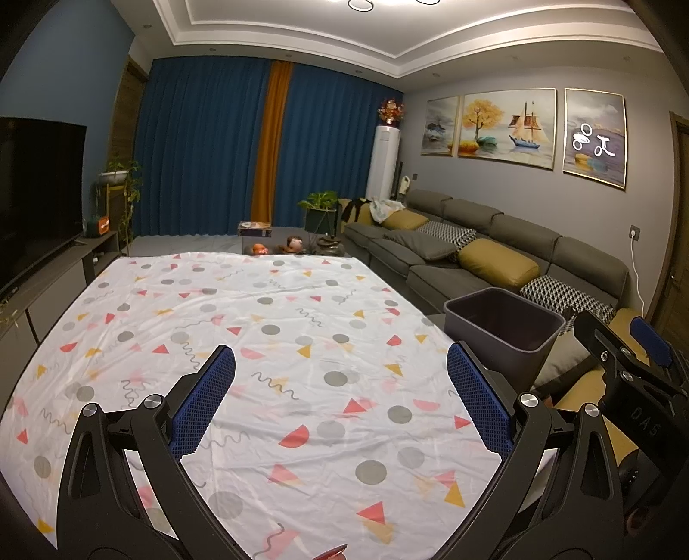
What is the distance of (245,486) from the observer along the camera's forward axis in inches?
6.72

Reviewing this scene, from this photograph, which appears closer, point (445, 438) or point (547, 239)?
point (445, 438)

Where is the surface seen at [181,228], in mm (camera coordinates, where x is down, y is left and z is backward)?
(-585, 2041, -2863)

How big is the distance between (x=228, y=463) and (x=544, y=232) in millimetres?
2178

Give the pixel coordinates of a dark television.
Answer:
(38, 194)

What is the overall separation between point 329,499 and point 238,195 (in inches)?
132.01

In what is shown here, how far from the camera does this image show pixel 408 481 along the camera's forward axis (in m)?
0.199

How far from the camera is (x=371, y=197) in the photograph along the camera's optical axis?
3490mm

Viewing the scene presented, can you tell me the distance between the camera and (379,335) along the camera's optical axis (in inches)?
18.18

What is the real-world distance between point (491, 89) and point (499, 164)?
88.0cm

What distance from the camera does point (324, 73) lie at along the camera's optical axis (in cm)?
278.7

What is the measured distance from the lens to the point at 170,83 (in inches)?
81.73

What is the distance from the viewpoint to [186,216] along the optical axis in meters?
2.842

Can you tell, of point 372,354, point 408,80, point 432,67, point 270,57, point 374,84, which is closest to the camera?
point 372,354

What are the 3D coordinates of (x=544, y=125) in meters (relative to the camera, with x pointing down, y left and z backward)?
(-1.279, -1.741, -1.463)

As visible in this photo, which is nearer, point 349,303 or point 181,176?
point 349,303

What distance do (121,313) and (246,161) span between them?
305.7cm

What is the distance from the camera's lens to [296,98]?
9.243ft
